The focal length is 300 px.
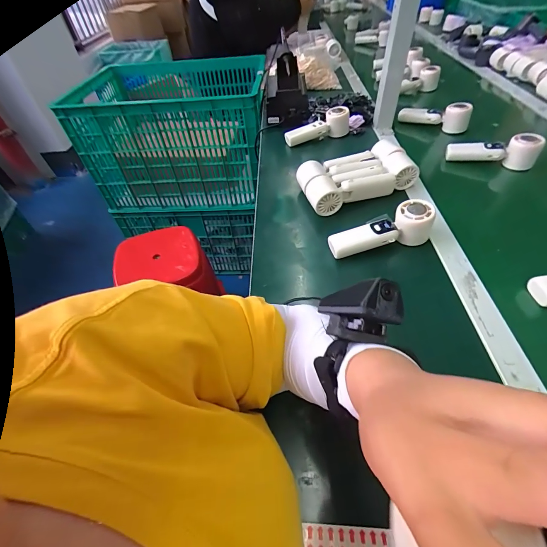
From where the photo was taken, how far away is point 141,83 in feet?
4.718

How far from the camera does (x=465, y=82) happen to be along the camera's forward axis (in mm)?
1057

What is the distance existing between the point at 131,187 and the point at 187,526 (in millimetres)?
1196

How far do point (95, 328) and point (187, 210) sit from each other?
3.625ft

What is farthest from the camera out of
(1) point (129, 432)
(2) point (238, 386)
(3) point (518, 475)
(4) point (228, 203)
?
(4) point (228, 203)

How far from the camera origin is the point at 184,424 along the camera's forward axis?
191 mm

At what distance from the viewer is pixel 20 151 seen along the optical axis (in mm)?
2071

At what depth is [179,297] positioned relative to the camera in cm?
22.9

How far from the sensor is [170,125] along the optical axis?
3.176 ft

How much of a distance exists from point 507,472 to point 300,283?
15.27 inches

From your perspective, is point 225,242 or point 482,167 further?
point 225,242

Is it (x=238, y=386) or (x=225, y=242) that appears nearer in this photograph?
(x=238, y=386)

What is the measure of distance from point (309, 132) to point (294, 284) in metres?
0.464

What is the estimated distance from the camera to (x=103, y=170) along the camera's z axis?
1104mm

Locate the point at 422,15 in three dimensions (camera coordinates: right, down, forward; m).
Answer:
(0.738, -1.279, 1.472)

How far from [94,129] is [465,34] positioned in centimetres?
143.0

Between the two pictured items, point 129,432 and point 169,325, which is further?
point 169,325

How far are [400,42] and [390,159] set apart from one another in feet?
0.931

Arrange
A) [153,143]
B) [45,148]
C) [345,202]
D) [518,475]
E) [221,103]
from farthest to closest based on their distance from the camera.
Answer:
[45,148], [153,143], [221,103], [345,202], [518,475]

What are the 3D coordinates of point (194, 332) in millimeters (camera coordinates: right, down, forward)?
(-57, 43, 215)

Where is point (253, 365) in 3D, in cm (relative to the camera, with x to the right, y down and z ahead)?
(-1.7, 8.1, 26.1)

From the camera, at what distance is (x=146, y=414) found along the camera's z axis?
0.178 m

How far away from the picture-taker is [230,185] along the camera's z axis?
113.5 cm
